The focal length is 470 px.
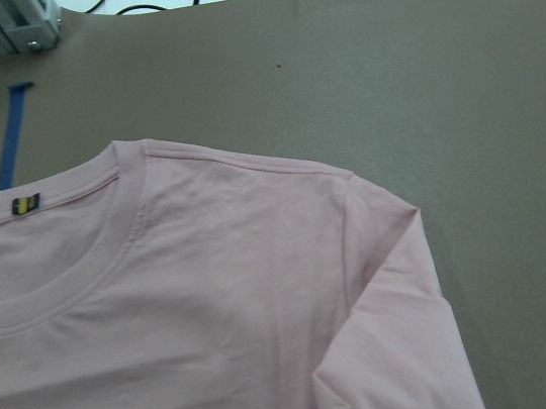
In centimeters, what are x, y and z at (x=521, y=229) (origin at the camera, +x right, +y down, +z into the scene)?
(13.9, 1.4, 25.7)

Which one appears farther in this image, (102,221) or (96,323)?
(102,221)

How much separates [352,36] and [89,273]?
23.9 cm

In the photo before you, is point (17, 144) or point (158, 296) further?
point (17, 144)

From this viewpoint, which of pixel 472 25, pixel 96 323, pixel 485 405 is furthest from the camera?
pixel 472 25

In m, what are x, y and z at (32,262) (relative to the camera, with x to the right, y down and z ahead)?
(-0.139, 0.033, 0.277)

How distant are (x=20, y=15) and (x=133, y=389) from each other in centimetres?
26.3

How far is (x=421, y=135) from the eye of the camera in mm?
293

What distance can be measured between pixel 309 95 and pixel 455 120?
97 millimetres

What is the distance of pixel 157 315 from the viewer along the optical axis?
0.26 metres

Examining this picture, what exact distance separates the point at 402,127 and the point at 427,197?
52 mm

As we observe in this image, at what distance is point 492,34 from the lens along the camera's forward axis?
32.6 centimetres

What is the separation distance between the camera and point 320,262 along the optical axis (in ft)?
0.85

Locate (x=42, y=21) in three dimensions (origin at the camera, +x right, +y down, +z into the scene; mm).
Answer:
(-161, -128, 330)

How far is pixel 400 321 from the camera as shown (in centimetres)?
21.0

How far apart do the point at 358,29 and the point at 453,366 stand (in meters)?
0.25

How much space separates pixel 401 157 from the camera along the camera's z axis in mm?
287

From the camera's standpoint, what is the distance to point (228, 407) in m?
0.23

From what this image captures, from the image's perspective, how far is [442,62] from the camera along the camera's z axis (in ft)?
1.05

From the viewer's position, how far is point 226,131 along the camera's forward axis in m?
0.31

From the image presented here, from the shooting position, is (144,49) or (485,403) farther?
(144,49)

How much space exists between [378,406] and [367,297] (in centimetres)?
5.2

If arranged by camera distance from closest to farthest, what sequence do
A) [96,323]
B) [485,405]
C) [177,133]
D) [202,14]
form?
[485,405] → [96,323] → [177,133] → [202,14]
